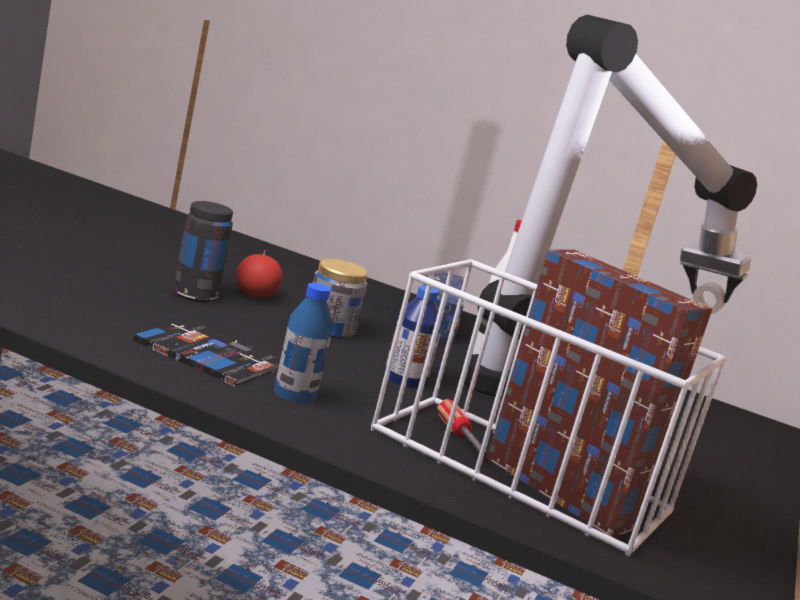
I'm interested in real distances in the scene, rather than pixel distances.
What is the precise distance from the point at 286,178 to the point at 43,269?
308.3 centimetres

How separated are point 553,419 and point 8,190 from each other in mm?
1226

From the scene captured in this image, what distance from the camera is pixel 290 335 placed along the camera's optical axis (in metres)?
1.355

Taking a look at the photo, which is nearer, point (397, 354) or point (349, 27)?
point (397, 354)

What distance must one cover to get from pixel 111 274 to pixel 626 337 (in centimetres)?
86.8

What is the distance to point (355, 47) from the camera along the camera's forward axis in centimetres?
447.2

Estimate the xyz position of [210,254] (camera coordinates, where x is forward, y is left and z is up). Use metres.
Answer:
(1.623, 0.292, 0.070)

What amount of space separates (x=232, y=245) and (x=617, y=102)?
8.985ft

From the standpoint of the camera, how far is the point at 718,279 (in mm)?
4459

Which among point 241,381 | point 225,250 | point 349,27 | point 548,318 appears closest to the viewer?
point 548,318

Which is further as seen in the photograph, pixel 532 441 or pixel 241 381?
pixel 241 381

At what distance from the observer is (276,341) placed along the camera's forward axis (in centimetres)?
156.7

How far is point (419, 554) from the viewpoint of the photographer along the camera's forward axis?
2942mm

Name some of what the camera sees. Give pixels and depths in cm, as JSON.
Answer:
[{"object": "book", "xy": [209, 352], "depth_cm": 143.7}, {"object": "box", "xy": [621, 329], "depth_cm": 119.7}]

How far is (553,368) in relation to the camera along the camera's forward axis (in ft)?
4.152

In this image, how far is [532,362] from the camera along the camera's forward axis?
1.288 metres

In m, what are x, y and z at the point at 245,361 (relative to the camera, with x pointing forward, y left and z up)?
(1.438, 0.211, -0.084)

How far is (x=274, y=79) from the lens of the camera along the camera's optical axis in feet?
14.973
